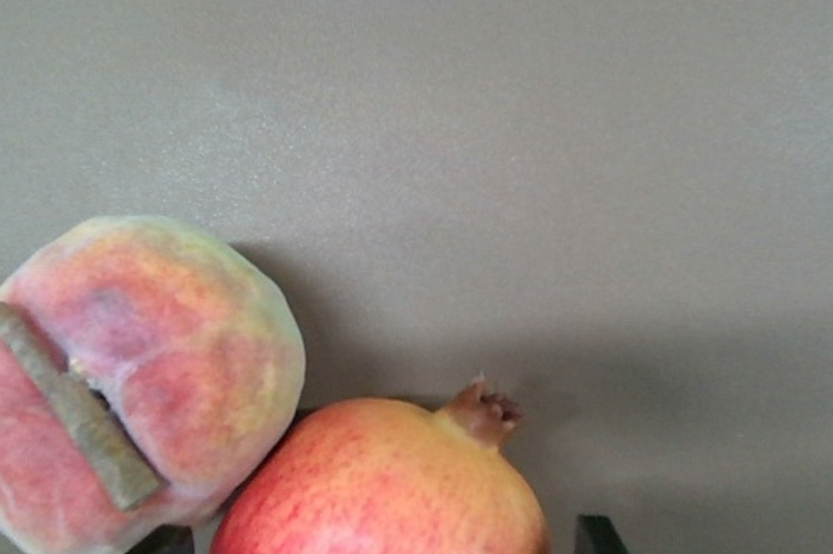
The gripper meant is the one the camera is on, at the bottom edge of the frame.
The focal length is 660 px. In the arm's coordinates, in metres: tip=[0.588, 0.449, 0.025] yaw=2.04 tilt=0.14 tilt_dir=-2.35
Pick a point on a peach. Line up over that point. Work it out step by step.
Peach: pixel (143, 311)
Where the gripper would land: (389, 529)
Gap right in the picture ≈ -0.039 m
Gap up in the picture ≈ 0.056 m
Picture right, in the arm's axes = (cos(yaw), sin(yaw)) = (cos(2.04), sin(2.04)) = (-0.452, 0.892)
Picture up, in the arm's axes = (-sin(yaw), cos(yaw)) = (-0.892, -0.452)
Move = gap right × picture right + gap up × picture up = -0.039 × (-0.452, 0.892) + 0.056 × (-0.892, -0.452) = (-0.032, -0.060) m
New position = tip + move = (0.588, 0.449) + (-0.032, -0.060) = (0.556, 0.389) m
Length of the move = √((-0.032)² + (-0.060)²) = 0.068 m
Already lined up (within 0.02 m)? 0.068 ≥ 0.02, so no
